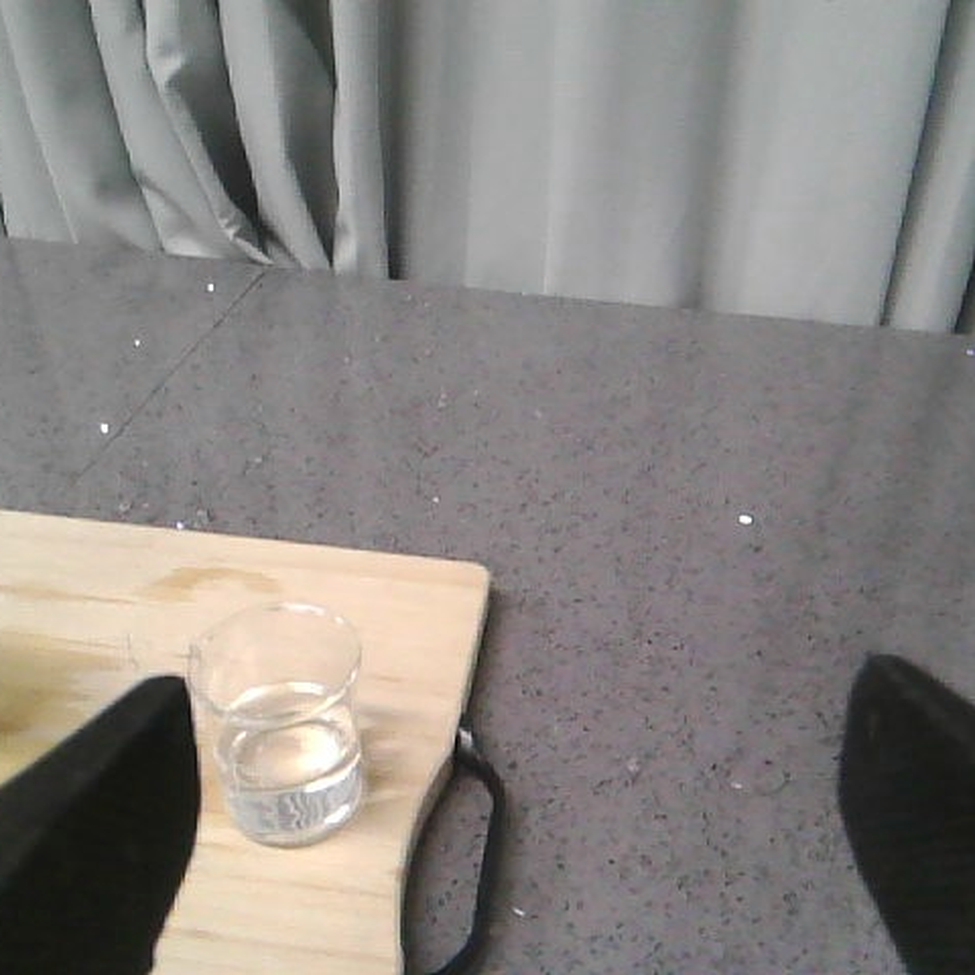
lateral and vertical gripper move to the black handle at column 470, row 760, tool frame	19 millimetres left; 149 millimetres down
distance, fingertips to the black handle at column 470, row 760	244 millimetres
